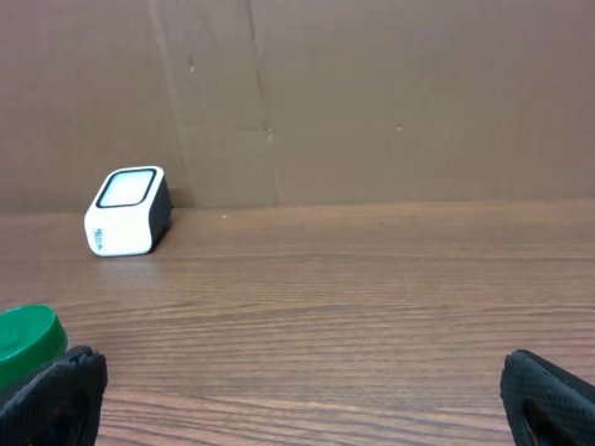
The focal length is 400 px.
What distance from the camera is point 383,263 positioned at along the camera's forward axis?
1.539 ft

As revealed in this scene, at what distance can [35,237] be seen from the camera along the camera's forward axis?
657 millimetres

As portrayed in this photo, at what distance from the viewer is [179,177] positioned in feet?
2.223

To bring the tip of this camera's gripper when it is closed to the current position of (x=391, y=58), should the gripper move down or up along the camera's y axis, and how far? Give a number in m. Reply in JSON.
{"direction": "up", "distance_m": 0.256}

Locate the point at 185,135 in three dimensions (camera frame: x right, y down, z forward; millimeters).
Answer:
(-177, -139, 643)

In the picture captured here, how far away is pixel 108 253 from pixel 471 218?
50.1 cm

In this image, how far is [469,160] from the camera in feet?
1.884

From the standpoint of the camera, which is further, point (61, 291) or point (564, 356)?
point (61, 291)

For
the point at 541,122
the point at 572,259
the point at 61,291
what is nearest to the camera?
the point at 572,259

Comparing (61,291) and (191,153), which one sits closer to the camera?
(61,291)

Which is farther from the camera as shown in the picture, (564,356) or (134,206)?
(134,206)

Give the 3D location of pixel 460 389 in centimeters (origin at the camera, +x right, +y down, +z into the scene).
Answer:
(12.4, 12.6, 30.0)

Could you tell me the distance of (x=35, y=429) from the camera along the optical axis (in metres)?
0.073

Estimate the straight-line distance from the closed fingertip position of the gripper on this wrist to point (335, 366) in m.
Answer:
0.258

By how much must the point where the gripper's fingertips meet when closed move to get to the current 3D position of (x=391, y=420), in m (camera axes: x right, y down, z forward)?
(0.064, 0.106, 0.189)

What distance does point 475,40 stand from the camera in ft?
1.664

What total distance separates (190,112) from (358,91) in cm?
25.9

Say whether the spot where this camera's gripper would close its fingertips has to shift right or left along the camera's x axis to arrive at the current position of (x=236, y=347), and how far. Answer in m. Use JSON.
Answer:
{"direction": "left", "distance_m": 0.059}

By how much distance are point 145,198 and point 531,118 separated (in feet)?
1.766

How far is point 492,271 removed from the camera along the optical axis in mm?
428

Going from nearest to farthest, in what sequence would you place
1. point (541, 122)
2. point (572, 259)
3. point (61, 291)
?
point (572, 259) < point (61, 291) < point (541, 122)

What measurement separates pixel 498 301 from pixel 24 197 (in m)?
0.812

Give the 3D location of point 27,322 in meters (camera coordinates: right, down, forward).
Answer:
(-0.196, 0.073, 0.298)

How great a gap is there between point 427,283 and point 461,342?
3.57 inches

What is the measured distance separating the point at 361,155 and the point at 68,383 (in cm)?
55.7

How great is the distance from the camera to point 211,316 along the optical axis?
0.417 metres

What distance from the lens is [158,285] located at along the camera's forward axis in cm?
48.4
